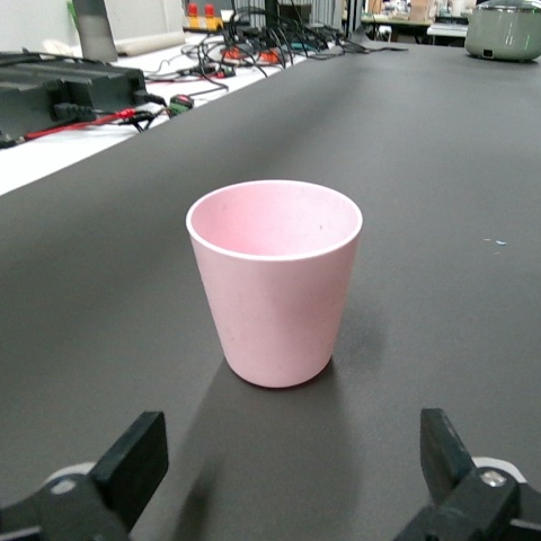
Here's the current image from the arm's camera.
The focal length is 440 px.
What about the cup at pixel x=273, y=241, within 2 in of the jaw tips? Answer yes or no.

no

